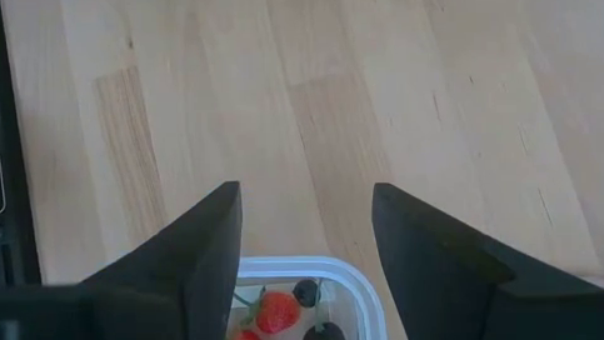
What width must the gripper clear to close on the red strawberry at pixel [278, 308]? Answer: 2.4 cm.
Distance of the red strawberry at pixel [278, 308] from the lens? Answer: 22.9 cm.
